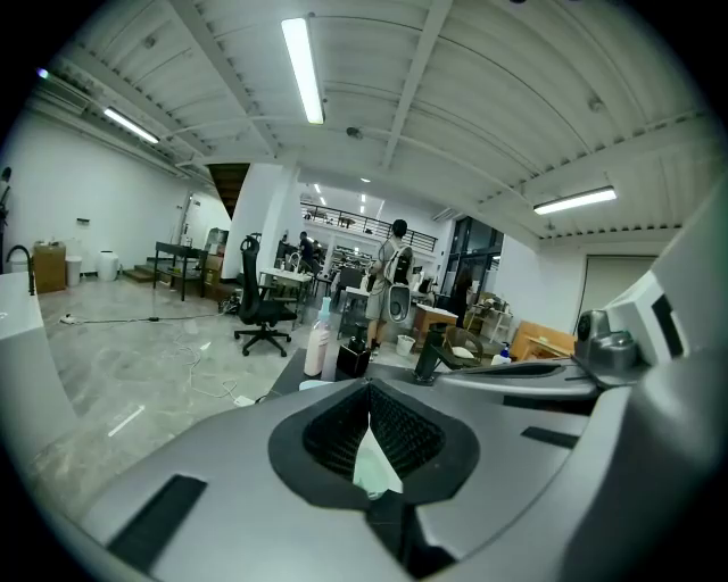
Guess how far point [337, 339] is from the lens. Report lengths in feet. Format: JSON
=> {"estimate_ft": 8.1}
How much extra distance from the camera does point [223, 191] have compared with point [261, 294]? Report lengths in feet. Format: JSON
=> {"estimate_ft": 4.0}
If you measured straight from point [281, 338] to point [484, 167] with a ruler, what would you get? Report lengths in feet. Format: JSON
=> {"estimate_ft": 11.7}
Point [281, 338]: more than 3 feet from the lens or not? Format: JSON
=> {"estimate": true}
